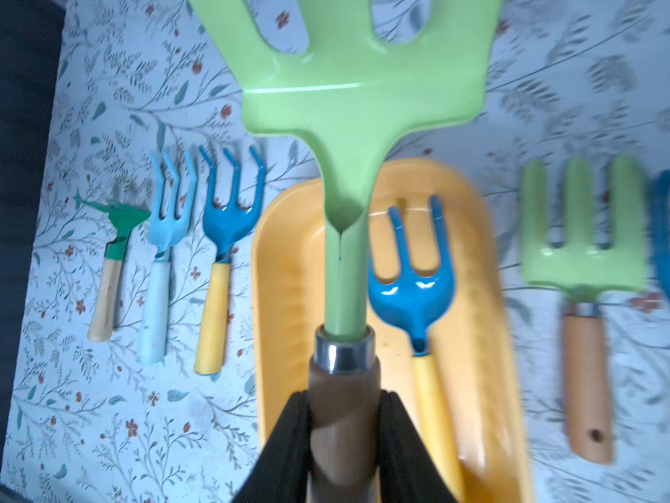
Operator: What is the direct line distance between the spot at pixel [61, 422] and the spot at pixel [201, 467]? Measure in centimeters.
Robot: 23.1
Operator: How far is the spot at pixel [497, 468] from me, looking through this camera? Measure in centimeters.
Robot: 19.8
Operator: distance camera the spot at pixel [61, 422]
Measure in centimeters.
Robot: 38.4
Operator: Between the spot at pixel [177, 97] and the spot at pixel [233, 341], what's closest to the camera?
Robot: spot at pixel [233, 341]
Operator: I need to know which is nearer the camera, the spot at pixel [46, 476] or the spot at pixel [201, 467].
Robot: spot at pixel [201, 467]
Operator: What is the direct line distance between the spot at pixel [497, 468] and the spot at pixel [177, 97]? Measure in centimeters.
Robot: 47.4
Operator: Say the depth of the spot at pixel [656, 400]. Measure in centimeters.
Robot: 17.5
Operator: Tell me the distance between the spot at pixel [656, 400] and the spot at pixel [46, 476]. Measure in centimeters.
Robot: 64.6
